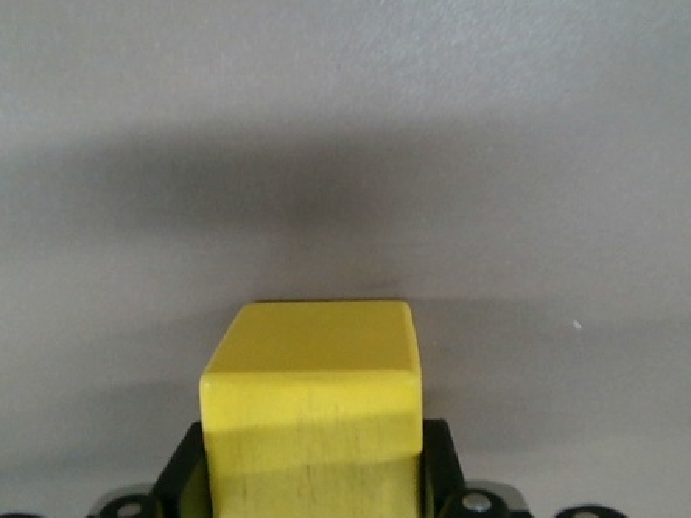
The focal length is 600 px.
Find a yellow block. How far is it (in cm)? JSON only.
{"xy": [312, 383], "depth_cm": 13.2}
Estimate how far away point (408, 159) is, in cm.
16.5
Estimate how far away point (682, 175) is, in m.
0.16
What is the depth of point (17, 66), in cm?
16.1
